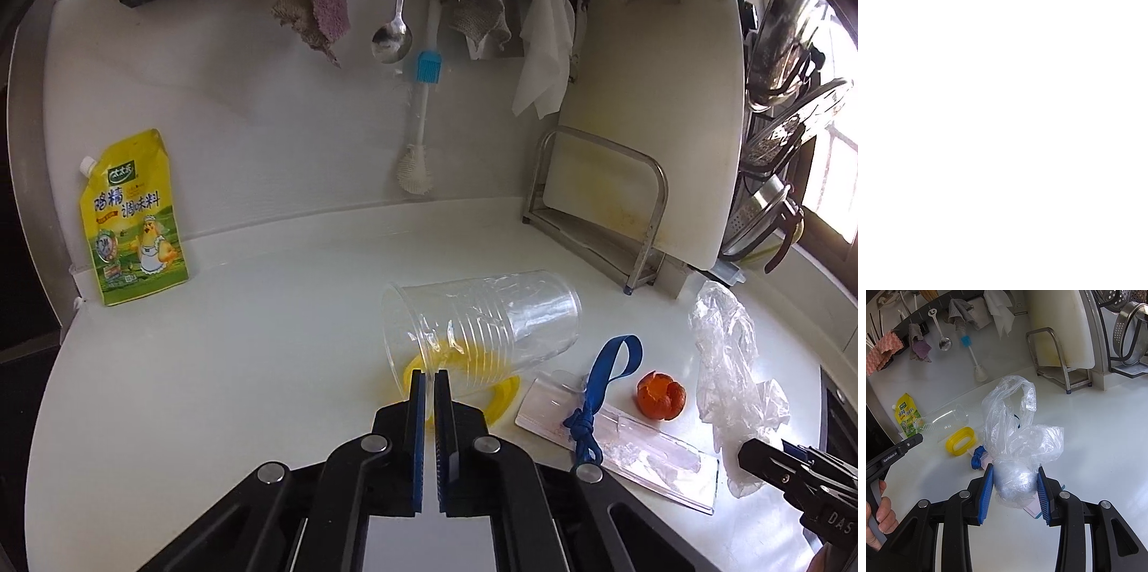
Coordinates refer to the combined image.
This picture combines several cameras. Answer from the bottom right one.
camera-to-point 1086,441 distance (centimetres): 18.7
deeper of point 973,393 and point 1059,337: point 973,393
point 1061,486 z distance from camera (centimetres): 15.2
